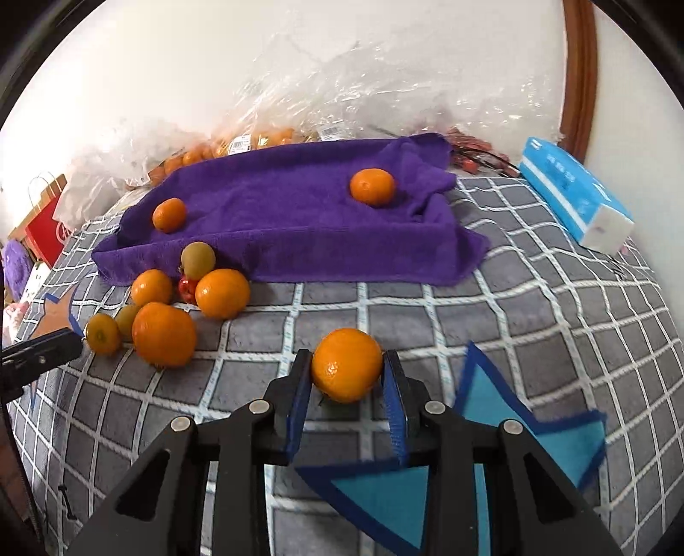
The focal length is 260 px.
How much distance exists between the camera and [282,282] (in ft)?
0.59

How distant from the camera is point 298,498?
3.30 inches

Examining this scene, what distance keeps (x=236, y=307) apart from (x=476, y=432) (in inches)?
5.64

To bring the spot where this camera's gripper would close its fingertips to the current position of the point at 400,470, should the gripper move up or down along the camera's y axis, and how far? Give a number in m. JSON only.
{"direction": "down", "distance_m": 0.040}

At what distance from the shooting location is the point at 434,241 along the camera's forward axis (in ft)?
0.51

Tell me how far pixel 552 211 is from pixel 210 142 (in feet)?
1.84

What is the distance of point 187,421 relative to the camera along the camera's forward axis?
0.199 ft

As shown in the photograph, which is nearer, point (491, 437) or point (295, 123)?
point (491, 437)

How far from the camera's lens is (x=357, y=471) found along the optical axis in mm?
93

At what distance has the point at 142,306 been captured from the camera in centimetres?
15.4

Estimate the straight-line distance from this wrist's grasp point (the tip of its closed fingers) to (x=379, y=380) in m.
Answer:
0.02

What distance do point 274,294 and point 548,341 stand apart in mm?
180

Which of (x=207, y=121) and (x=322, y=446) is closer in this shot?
(x=322, y=446)

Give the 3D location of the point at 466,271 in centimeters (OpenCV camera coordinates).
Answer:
(8.4, -1.3, 17.2)

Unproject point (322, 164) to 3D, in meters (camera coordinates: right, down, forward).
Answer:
(-0.031, -0.159, 0.305)

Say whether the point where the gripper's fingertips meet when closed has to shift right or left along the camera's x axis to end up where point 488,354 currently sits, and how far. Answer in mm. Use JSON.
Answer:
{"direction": "right", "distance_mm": 78}

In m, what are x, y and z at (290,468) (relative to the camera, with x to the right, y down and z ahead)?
(-0.025, 0.078, 0.094)

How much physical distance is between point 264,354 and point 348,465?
7.6 cm

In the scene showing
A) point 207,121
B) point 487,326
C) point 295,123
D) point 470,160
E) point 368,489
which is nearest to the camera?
point 368,489

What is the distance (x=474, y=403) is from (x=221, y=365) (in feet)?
0.46

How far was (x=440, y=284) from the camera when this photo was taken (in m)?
0.17

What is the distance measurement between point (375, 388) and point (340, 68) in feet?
1.44

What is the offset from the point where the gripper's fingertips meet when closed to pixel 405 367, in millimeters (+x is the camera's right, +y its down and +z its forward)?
(29, 3, 1)

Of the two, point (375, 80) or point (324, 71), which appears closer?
point (375, 80)

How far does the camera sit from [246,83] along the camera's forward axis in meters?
0.32

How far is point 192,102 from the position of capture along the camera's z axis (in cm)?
37.4

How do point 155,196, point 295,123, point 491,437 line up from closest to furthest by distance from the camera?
point 491,437 < point 155,196 < point 295,123
